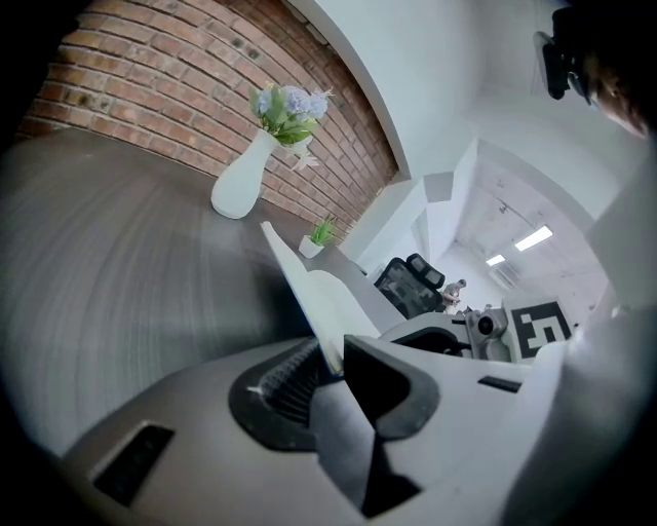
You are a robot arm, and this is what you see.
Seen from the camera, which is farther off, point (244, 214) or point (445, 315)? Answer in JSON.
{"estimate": "point (244, 214)"}
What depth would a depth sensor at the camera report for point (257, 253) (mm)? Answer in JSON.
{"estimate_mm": 288}
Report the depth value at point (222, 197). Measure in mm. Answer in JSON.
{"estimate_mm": 284}
